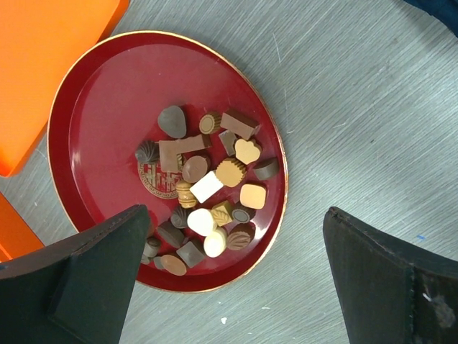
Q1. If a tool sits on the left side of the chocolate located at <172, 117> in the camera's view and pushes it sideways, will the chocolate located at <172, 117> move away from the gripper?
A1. No

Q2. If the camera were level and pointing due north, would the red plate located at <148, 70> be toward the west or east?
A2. West

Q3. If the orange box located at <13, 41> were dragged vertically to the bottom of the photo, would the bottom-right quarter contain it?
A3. No

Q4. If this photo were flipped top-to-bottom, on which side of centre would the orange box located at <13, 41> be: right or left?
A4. Left

